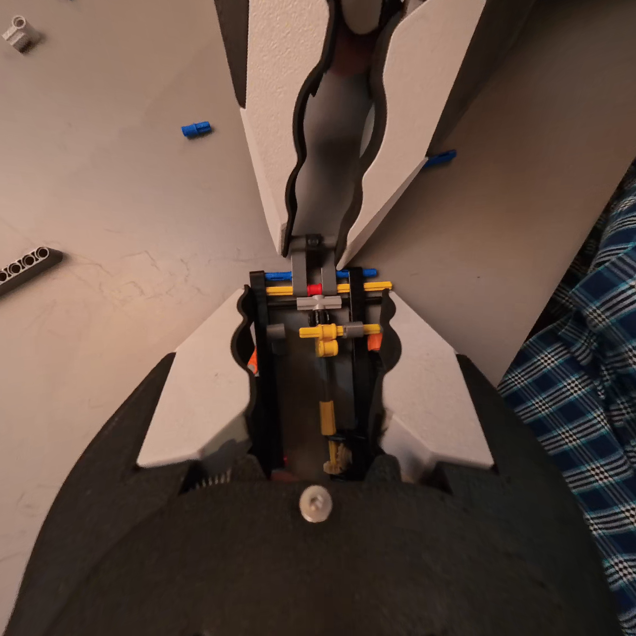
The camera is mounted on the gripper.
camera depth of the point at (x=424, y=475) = 2.5 inches
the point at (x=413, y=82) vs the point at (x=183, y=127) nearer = the point at (x=413, y=82)
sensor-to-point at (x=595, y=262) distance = 5.0 inches
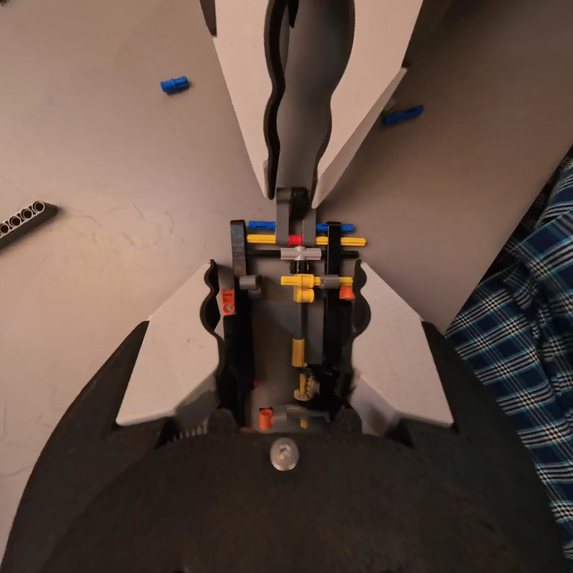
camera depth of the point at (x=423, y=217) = 6.0 inches
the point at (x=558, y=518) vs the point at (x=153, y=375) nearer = the point at (x=153, y=375)
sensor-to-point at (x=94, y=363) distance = 6.0 inches
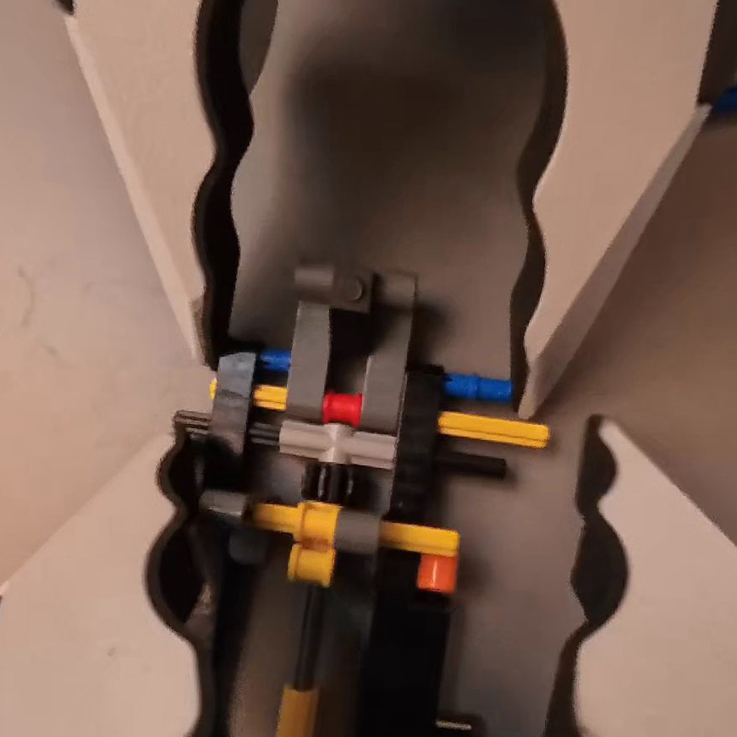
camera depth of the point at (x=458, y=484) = 5.9 inches
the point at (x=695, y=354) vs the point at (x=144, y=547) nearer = the point at (x=144, y=547)
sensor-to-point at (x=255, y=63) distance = 6.1 inches
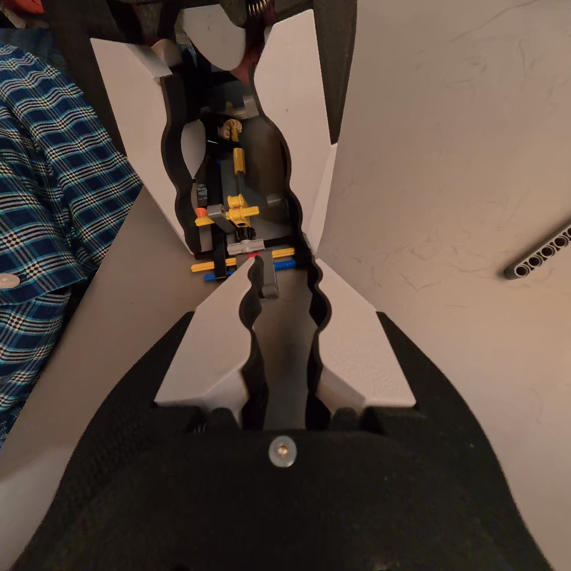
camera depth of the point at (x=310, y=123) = 3.8 inches
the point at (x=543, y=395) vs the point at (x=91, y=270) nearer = the point at (x=543, y=395)
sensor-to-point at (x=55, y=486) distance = 6.5 inches
